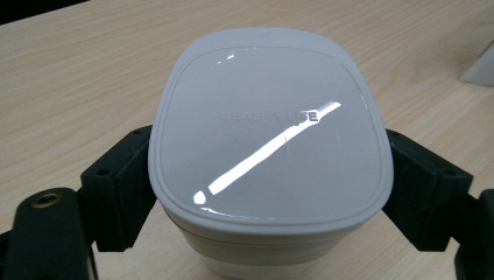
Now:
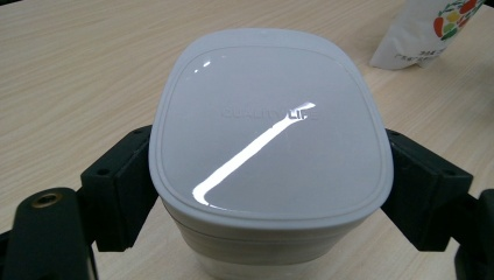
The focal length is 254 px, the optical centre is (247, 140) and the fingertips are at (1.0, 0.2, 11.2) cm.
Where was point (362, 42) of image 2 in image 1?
[448, 53]
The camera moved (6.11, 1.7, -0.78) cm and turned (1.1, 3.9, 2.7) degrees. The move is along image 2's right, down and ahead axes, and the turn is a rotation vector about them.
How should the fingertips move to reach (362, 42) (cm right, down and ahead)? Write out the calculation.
Match in image 1: (448, 53)
Lens distortion: small
Corrected for the turn = (448, 53) rotated by (-1.1, -3.9, -2.7) degrees = (416, 54)
Disparity in x = 416 - 362 = 54 px
Pixels from centre = 416 - 247 = 169 px
Depth = (focal length × move right - pixels from centre × move ahead) / disparity = (254 × 6.11 - 169 × (-0.78)) / 54 = (1551.94 - (-131.82)) / 54 = 1683.76 / 54 = 31.2 cm
Right of the camera ≈ 14.3 cm
Down from the camera ≈ -12.1 cm
From the fingertips = (right, down, depth) - fingertips = (14.3, -12.1, 31.2) - (1.0, 0.2, 11.2) = (13.3, -12.3, 20.0) cm
If I closed now, would that point be between the fingertips? no
